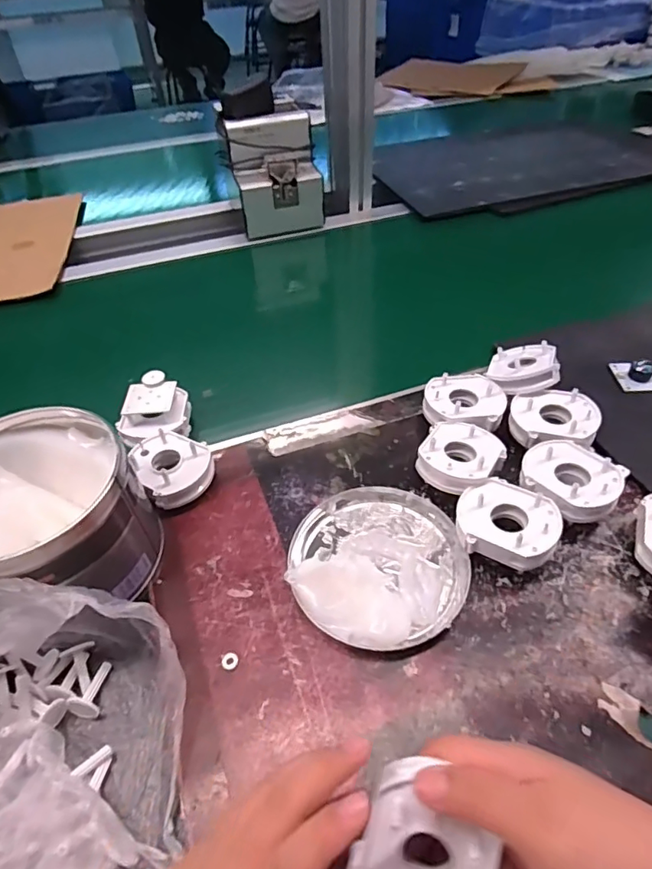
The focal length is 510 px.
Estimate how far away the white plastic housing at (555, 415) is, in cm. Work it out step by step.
Edge pixels: (507, 420), (602, 417)
True size ≈ 8.2 cm
Size in the image = √((602 − 507)² + (420 − 417)²) = 95 px
Depth = focal length × true size / size in the image = 510 × 8.2 / 95 = 44.0 cm
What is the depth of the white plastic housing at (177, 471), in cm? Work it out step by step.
Edge pixels: (140, 484), (210, 449)
True size ≈ 6.6 cm
Size in the image = √((210 − 140)² + (484 − 449)²) = 78 px
Depth = focal length × true size / size in the image = 510 × 6.6 / 78 = 43.2 cm
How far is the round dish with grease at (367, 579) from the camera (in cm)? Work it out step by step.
Edge pixels: (285, 571), (471, 571)
True size ≈ 13.6 cm
Size in the image = 471 − 285 = 186 px
Depth = focal length × true size / size in the image = 510 × 13.6 / 186 = 37.3 cm
